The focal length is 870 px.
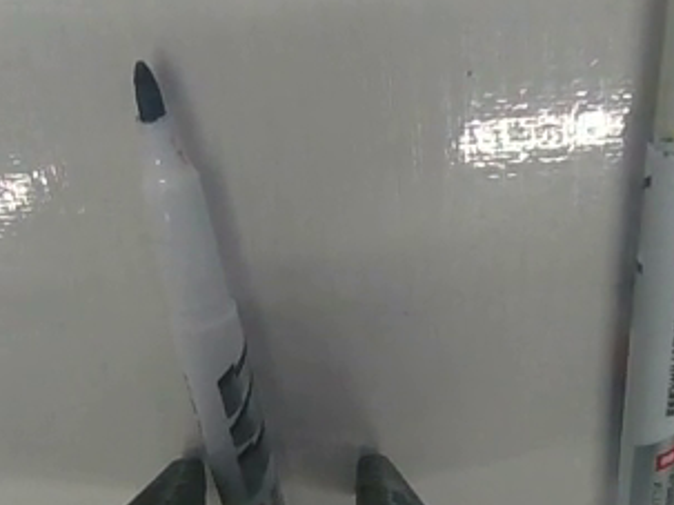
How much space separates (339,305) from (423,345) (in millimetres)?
15

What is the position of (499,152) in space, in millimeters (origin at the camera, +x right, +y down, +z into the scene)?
(22, -13, 118)

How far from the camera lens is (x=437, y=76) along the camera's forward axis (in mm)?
113

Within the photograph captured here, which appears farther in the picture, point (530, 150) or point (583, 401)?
point (583, 401)

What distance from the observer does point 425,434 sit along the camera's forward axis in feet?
0.467

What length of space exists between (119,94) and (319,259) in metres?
0.036

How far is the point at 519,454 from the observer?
145mm

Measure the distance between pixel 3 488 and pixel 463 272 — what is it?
8.9 cm

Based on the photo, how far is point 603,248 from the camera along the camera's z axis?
0.125 metres

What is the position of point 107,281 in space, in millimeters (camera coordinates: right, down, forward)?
(-34, 4, 128)

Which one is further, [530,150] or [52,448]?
[52,448]

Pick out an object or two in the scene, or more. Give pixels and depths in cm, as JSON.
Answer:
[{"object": "blue-tipped pen", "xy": [223, 388], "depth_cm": 13.2}]

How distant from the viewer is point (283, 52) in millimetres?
111

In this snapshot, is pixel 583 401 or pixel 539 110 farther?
pixel 583 401

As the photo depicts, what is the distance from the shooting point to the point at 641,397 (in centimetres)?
13.1

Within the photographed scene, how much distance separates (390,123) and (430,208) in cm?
1.4

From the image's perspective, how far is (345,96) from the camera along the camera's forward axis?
0.114 meters

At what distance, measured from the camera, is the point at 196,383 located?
0.132 meters
